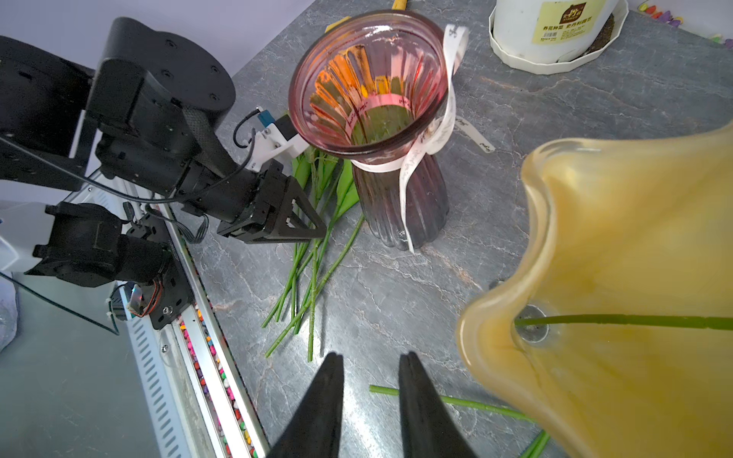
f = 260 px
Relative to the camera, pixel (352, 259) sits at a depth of 34.6 cm.
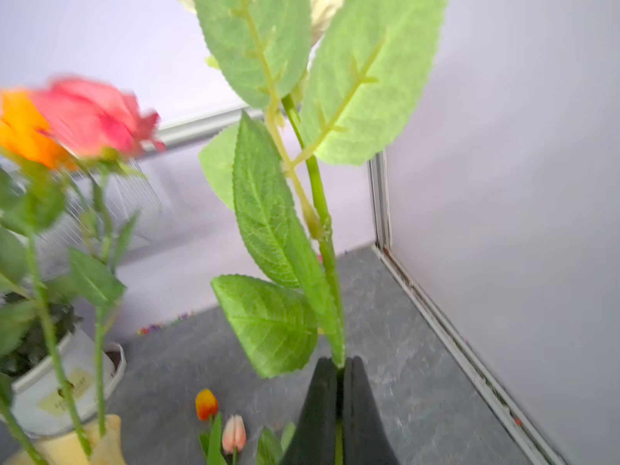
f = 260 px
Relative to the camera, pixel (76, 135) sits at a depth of 20.1 cm.
